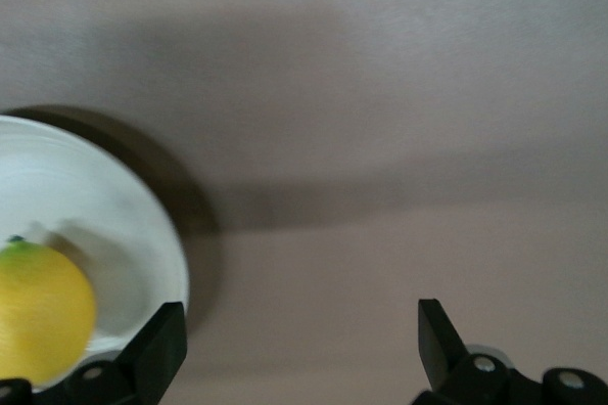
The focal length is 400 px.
Q: How far do the fingertips need to slide left or right to match up with the lemon (mm)? Roughly is fine.
A: 146 left
Q: How far from the camera would you say the lemon is (mm)? Roughly is fine. Just the number.
A: 214
